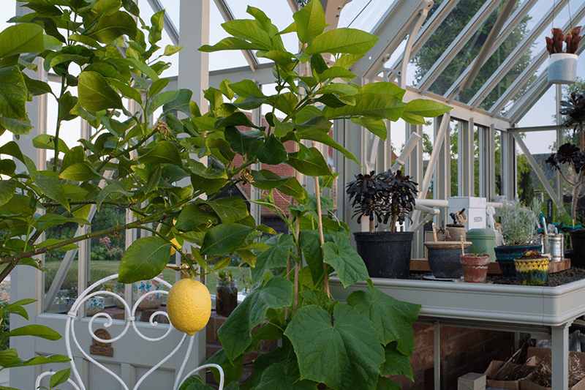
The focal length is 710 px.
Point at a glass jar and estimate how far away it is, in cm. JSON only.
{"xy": [226, 297], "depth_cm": 264.1}
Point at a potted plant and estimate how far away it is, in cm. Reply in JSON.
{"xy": [384, 210], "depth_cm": 246.8}
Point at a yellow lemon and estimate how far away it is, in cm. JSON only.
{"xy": [189, 306], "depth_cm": 129.4}
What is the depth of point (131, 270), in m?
1.200
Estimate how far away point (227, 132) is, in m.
1.235
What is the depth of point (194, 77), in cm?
257.1
